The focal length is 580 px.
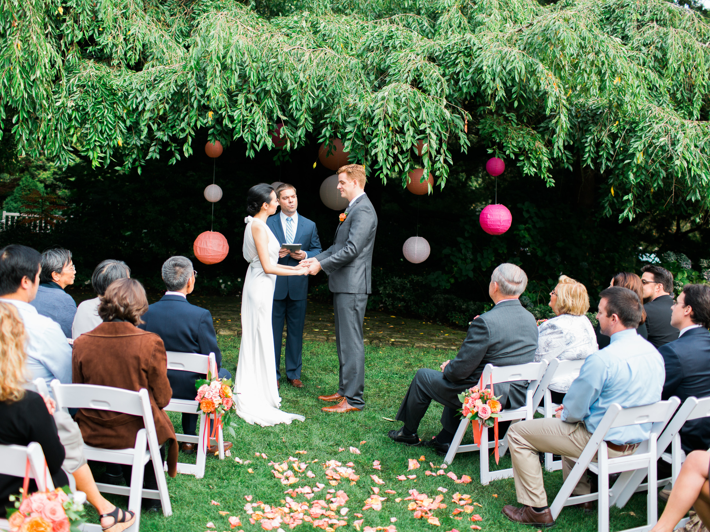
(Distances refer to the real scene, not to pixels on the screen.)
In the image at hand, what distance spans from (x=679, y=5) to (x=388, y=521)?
12.2 meters

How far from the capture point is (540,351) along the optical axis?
4221 mm

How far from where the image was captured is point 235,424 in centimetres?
450

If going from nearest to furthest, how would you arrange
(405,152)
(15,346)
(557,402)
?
(15,346) < (557,402) < (405,152)

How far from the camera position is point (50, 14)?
21.5 ft

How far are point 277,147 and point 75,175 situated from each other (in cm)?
752

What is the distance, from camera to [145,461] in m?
2.87

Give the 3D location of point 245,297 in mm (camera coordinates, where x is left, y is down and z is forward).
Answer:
(946, 271, 4964)

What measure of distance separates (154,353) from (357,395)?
248 centimetres

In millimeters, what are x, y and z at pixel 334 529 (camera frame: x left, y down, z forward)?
(111, 1405, 3064)

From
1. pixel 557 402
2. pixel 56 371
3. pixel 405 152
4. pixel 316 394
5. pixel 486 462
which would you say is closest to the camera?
pixel 56 371

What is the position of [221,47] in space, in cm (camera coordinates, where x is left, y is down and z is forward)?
(146, -240, 632)

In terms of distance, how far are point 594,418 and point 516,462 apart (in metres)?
0.50

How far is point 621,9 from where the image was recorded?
844 cm

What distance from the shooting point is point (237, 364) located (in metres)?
4.95

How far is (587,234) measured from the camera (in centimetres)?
1034

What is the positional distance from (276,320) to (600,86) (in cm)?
492

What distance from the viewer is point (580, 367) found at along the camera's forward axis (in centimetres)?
406

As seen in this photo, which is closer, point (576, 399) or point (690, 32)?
point (576, 399)

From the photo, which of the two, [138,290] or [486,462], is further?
[486,462]

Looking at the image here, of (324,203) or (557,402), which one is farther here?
(324,203)

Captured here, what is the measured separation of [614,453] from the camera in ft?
10.3

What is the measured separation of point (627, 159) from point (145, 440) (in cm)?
674
